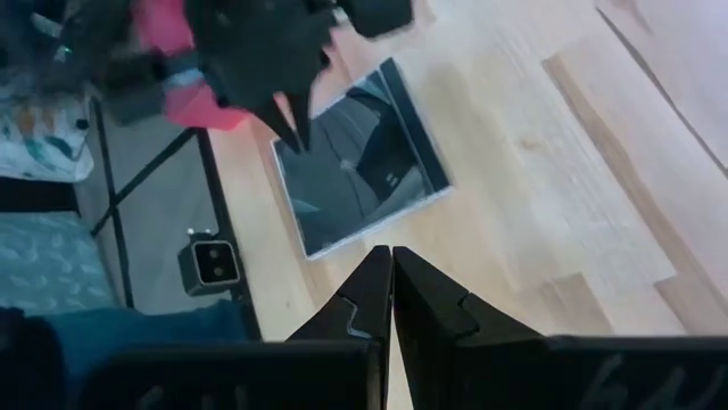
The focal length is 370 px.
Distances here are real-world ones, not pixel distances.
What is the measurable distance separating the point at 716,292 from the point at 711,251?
22mm

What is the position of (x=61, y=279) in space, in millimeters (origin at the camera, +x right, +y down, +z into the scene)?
(-1500, 386, 1831)

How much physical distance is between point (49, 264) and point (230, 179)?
205.6 centimetres

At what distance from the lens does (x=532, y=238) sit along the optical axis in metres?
0.246

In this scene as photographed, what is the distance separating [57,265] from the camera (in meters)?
1.864

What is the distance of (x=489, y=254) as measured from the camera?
0.848ft

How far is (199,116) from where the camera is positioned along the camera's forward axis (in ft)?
1.203

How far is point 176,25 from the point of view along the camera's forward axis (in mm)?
442

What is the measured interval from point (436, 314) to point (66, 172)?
288.4cm

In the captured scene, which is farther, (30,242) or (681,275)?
(30,242)

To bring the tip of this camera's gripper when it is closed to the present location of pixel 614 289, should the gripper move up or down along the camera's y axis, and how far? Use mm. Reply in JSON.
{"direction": "down", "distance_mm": 34}

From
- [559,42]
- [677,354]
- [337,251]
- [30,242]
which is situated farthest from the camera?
[30,242]

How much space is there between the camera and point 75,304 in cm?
179.6

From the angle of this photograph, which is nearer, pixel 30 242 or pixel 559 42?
pixel 559 42

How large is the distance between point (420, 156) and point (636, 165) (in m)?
0.140

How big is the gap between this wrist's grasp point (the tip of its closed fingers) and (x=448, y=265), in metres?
0.174

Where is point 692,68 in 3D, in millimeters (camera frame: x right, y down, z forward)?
(192, -77, 213)

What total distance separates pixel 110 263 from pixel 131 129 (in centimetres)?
77.1

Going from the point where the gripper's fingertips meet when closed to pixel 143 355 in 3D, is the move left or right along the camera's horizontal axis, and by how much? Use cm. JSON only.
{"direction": "left", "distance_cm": 3.1}

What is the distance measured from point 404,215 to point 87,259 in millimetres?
2307

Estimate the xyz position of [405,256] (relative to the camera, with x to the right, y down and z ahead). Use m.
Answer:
(0.011, 0.014, 0.096)

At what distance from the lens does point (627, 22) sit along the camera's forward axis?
0.759ft

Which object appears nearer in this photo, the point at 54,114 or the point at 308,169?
the point at 308,169

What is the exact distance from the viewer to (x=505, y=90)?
0.265 meters

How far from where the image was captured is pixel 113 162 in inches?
85.80

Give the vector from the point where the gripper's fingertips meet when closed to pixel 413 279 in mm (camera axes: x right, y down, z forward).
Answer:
(1, -2, -28)

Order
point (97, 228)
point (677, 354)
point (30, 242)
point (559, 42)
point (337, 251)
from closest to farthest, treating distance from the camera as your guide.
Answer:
1. point (677, 354)
2. point (559, 42)
3. point (337, 251)
4. point (30, 242)
5. point (97, 228)
